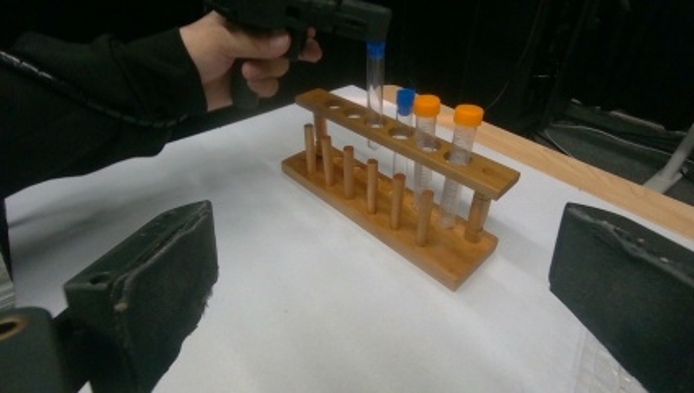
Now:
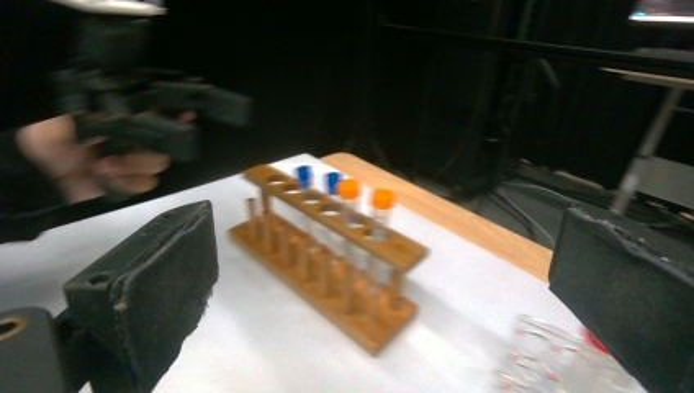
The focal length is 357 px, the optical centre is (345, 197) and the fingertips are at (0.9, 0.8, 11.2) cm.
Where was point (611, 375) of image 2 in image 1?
out of view
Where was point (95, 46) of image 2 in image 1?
out of view
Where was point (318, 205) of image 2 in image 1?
[385, 129]
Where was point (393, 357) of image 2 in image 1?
[475, 291]
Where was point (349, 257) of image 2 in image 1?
[419, 188]
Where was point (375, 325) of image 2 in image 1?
[453, 257]
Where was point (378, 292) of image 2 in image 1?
[452, 224]
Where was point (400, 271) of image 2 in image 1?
[487, 197]
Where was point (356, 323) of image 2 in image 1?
[431, 255]
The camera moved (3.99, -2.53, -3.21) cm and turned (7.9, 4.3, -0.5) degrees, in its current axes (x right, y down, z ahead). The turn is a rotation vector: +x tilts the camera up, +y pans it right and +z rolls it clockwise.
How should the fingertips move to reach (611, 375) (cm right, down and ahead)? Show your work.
Match in image 1: out of view, so can't triangulate
Depth ≈ 22.8 cm
Right of the camera ≈ 17.2 cm
Down from the camera ≈ 11.6 cm
Offset = (right, down, depth) − fingertips = (17.2, 11.6, 22.8) − (0.9, 0.8, 11.2) = (16.3, 10.8, 11.6) cm
If I closed now, would that point be between the fingertips? no
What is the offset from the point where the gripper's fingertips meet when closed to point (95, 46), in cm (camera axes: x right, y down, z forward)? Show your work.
Match in image 1: out of view, so can't triangulate
Depth ≈ 25.5 cm
Right of the camera ≈ -18.1 cm
Down from the camera ≈ -10.9 cm
Offset = (right, down, depth) − fingertips = (-18.1, -10.9, 25.5) − (0.9, 0.8, 11.2) = (-19.0, -11.7, 14.3) cm
If I closed now, would that point be between the fingertips? no
